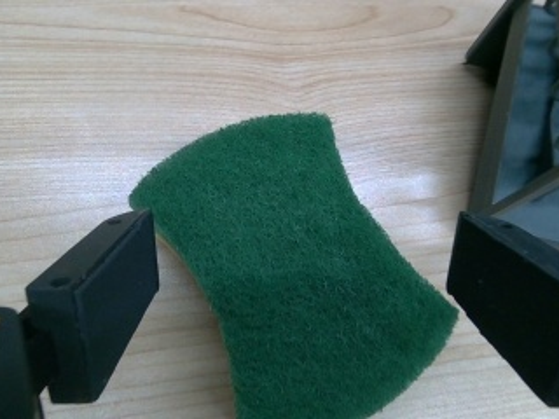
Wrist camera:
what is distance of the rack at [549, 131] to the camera Around 147 mm.
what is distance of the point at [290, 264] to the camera Around 119 mm.
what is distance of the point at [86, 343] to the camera Around 64 mm.
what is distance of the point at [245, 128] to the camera Around 134 mm.
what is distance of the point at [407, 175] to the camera Around 166 mm.
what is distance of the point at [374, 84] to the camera Around 180 mm.
